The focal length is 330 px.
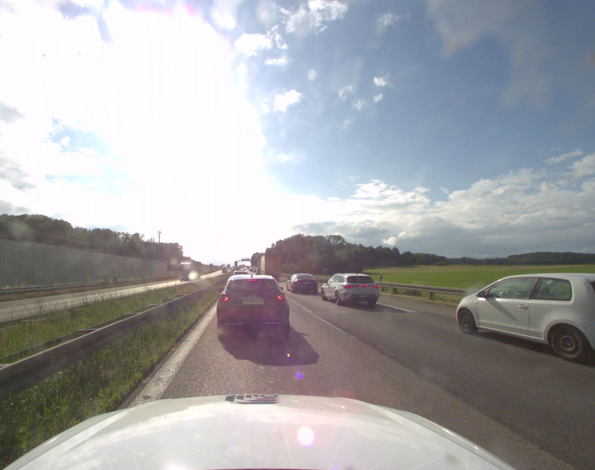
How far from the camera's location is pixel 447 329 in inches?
351

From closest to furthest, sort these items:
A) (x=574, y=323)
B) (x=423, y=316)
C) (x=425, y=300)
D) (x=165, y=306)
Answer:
1. (x=574, y=323)
2. (x=165, y=306)
3. (x=423, y=316)
4. (x=425, y=300)

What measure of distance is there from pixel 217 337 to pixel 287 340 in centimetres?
163

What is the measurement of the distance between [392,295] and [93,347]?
18.3 m

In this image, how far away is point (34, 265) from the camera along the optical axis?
34.6 metres

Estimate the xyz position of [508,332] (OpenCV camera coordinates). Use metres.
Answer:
(4.19, 1.97, 7.23)

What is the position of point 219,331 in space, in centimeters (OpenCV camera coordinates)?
(-182, 217, 718)

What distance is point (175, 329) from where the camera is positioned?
24.8 ft

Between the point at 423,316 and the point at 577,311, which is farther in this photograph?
the point at 423,316

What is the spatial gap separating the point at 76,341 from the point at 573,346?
300 inches

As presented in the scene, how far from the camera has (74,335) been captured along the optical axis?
4253mm

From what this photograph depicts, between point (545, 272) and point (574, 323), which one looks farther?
point (545, 272)

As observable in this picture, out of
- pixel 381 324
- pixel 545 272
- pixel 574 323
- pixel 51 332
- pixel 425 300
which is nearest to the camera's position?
pixel 51 332

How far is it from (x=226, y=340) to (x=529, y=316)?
19.7 ft

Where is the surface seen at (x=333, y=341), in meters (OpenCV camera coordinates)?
(0.72, 2.28, 7.10)

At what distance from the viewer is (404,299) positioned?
1790 centimetres

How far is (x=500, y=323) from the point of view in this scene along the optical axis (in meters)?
7.44

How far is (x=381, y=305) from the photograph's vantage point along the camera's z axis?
15.0 meters

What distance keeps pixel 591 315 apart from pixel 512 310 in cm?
136

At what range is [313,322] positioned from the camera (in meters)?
9.62

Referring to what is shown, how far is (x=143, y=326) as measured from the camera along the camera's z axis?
6726 mm

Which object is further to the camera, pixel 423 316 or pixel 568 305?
pixel 423 316

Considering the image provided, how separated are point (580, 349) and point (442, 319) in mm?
4823
